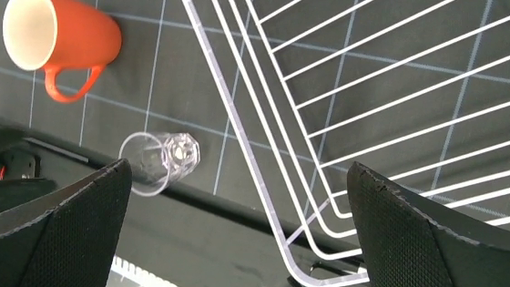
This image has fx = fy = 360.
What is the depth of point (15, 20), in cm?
37.5
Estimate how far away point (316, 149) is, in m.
0.353
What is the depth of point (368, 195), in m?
0.123
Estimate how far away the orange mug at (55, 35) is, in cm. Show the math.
True span ≈ 9.0 cm
Edges: (28, 70), (82, 3)
Apparent span = √((82 − 28)² + (70 − 3)²) = 86 px
Depth = focal length × true span / apparent span = 360 × 9.0 / 86 = 37.7 cm
